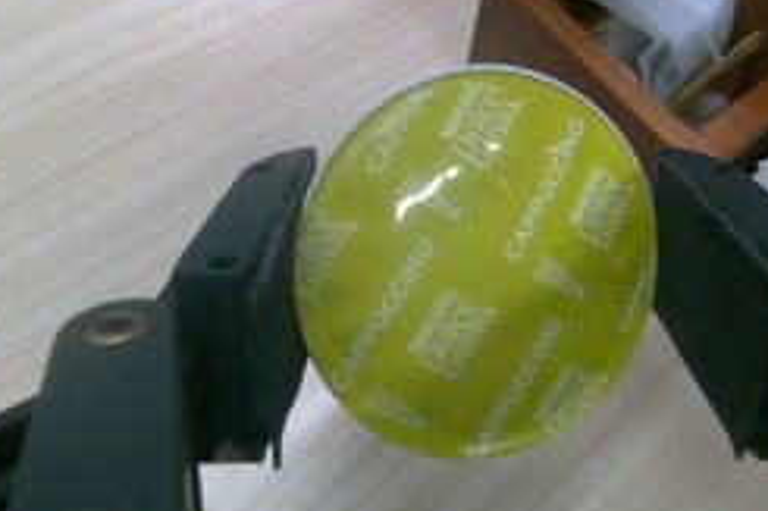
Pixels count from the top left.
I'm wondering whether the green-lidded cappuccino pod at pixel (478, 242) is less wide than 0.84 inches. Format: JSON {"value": false}
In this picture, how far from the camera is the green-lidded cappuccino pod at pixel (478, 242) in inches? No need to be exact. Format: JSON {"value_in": 3}
